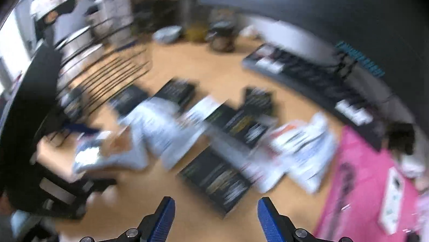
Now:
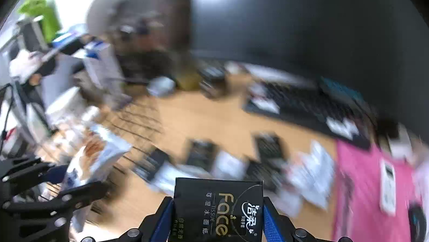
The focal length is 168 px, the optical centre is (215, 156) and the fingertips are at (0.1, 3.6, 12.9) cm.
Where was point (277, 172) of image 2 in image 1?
[261, 129]
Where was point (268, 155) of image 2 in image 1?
[256, 109]
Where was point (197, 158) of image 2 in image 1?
[172, 93]
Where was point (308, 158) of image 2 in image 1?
[304, 126]
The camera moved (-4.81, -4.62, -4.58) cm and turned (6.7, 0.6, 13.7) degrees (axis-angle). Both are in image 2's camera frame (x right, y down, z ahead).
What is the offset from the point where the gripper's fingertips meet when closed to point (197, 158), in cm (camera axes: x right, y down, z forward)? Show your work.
Match in image 1: (172, 93)
Lens distortion: too large to triangulate
Estimated depth ≈ 26.8 cm
Right of the camera = (x - centre x) × depth / focal length = (197 - 215) × 26.8 / 168 = -2.9 cm
Down from the camera = (y - centre y) × depth / focal length = (158 - 156) × 26.8 / 168 = 0.3 cm
Offset = (right, down, depth) - fingertips = (-2.9, 0.3, 26.8) - (0.1, 3.6, 12.9) = (-3.0, -3.3, 13.9) cm
Between the fingers? no
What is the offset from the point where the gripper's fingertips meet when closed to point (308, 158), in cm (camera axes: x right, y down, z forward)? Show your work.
Match in image 1: (304, 126)
Lens distortion: too large to triangulate
Estimated depth ≈ 24.3 cm
Right of the camera ≈ 15.1 cm
Down from the camera ≈ 0.3 cm
Offset = (right, down, depth) - fingertips = (15.1, 0.3, 24.3) - (0.1, 3.6, 12.9) = (15.0, -3.3, 11.4) cm
Between the fingers? no
